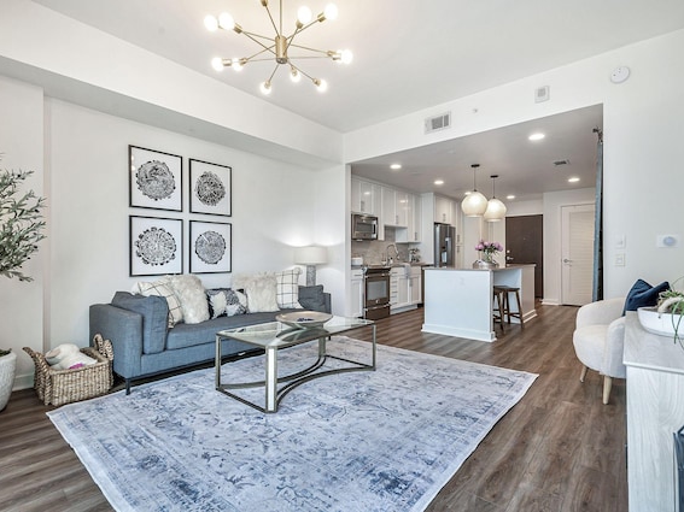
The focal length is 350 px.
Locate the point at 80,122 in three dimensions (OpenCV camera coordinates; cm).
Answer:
(-247, -126, 334)

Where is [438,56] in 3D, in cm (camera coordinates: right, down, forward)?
(89, -184, 326)

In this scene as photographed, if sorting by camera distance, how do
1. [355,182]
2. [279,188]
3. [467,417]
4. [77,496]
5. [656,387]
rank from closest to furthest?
[656,387]
[77,496]
[467,417]
[279,188]
[355,182]

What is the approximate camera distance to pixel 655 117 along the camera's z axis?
3022 millimetres

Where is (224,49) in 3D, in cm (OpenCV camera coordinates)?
(-105, -185, 317)

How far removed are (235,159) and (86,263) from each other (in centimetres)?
212

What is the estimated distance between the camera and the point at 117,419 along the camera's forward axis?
229 cm

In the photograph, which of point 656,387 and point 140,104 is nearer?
point 656,387

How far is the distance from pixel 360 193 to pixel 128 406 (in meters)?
4.81

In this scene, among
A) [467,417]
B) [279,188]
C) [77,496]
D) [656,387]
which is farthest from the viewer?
[279,188]

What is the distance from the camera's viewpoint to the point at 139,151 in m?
3.71

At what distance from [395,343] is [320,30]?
11.0ft

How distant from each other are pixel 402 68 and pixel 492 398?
3.06 metres

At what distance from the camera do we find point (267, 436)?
2.09m

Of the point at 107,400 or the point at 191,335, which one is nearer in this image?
the point at 107,400

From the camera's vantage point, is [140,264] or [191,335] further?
[140,264]

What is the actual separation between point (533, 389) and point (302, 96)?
3.73 m

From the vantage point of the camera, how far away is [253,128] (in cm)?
409

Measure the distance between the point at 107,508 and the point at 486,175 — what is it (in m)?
6.45

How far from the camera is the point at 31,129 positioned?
9.62 feet

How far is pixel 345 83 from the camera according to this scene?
3766 millimetres

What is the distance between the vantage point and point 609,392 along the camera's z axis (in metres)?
2.64

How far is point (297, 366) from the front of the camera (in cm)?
335
